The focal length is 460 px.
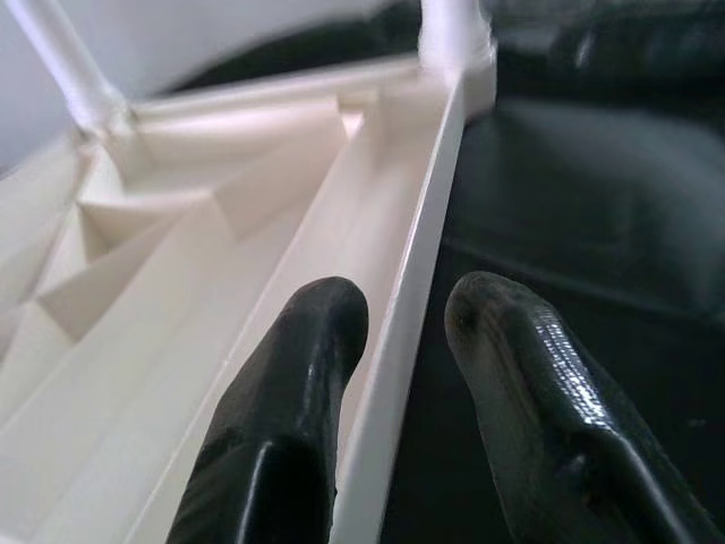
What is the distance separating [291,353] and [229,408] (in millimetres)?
11

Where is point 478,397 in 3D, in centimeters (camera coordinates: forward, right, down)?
(7.8, 1.9, 2.1)

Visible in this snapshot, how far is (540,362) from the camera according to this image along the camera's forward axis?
2.47 inches

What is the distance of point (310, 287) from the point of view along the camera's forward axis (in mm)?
95

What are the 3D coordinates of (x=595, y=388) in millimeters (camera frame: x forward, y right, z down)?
(60, 30, 15)

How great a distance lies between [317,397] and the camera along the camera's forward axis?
0.062 meters

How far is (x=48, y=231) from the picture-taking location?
0.265 meters

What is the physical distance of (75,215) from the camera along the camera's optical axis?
0.274 meters

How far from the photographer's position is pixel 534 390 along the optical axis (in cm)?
6.0

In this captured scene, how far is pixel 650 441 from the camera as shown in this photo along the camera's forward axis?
57 millimetres

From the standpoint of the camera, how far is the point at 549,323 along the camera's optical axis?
69mm

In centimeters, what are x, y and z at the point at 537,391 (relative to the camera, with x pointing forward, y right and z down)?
(6.0, 2.3, 1.5)

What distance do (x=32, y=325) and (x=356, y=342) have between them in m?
0.202

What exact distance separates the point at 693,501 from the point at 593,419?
0.015 m

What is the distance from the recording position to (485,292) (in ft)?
0.271
